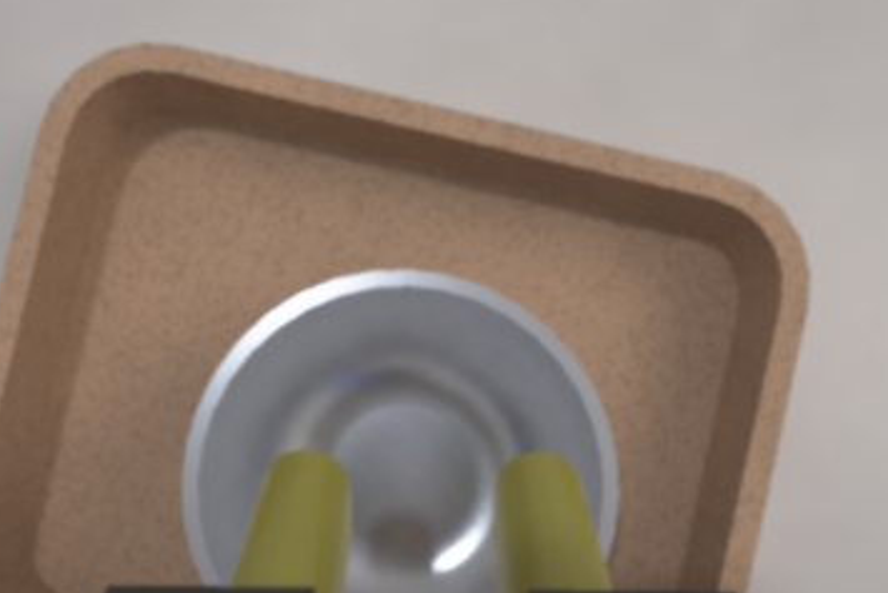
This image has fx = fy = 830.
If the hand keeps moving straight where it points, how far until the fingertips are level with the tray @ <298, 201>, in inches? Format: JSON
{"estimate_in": 3.3}
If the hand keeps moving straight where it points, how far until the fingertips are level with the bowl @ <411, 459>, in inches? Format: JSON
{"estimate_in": 2.1}
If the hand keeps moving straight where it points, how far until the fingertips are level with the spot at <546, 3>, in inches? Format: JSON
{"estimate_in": 4.3}
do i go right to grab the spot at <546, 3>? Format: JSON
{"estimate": true}
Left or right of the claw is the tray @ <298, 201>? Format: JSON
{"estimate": "left"}
